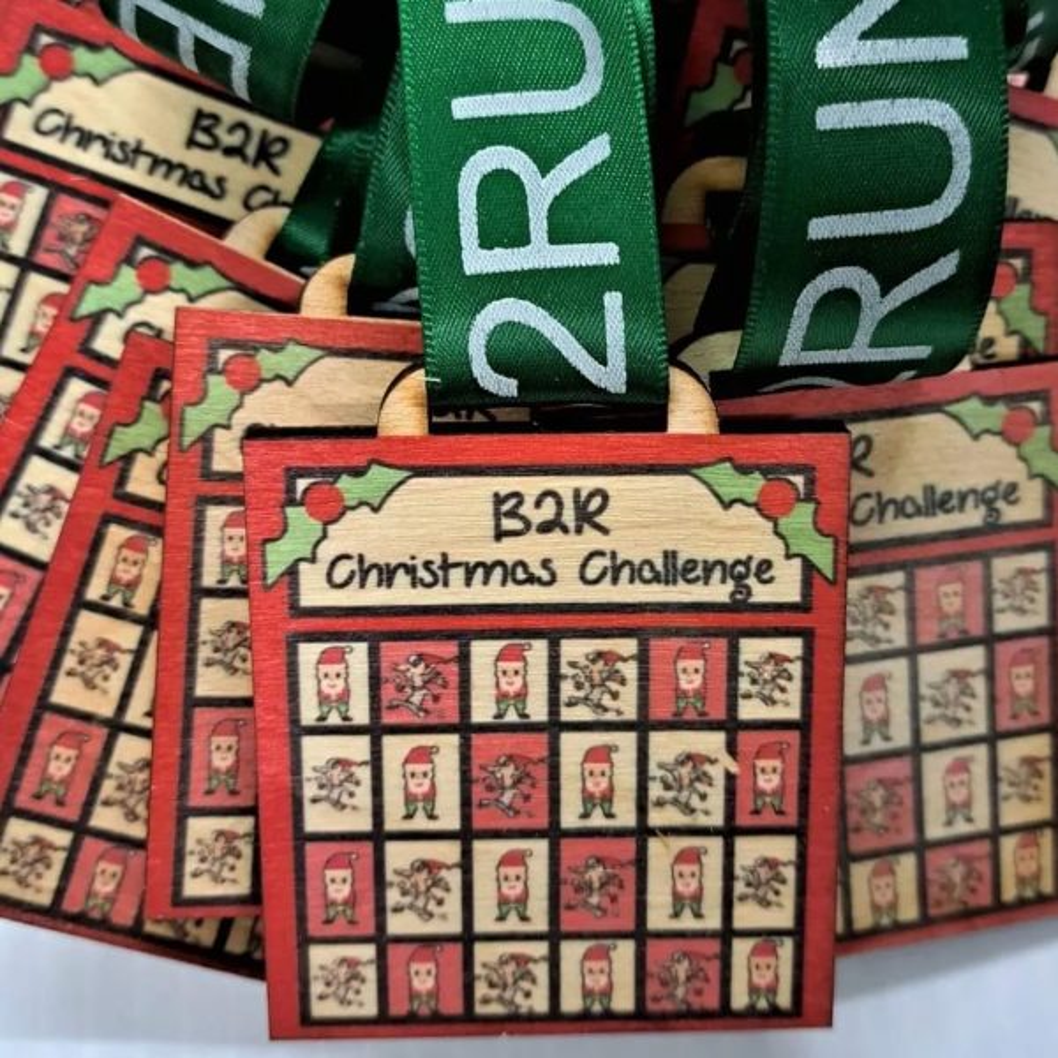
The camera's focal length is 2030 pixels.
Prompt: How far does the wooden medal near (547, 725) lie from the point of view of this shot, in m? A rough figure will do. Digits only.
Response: 0.21

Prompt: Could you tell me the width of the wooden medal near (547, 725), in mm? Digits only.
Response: 60

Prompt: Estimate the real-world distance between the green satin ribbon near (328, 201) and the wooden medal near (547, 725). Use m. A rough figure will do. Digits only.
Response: 0.06

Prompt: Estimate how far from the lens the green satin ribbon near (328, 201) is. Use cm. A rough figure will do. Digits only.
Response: 23

